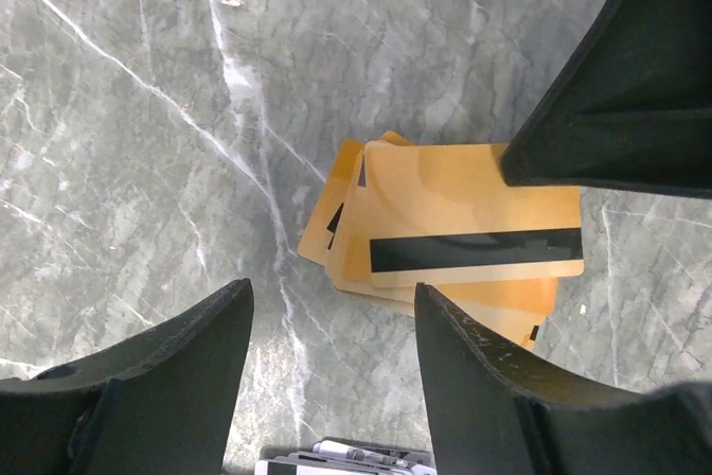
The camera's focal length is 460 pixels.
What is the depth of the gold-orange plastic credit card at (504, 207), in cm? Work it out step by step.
True size: about 8.4 cm
Endpoints: (368, 215), (578, 203)
Size in the image = sqrt((578 - 368)^2 + (215 - 203)^2) = 210 px
Depth = focal length * true size / size in the image = 460 * 8.4 / 210 = 18.4 cm
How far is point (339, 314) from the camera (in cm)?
20.1
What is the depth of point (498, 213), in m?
0.178
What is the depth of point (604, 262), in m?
0.204
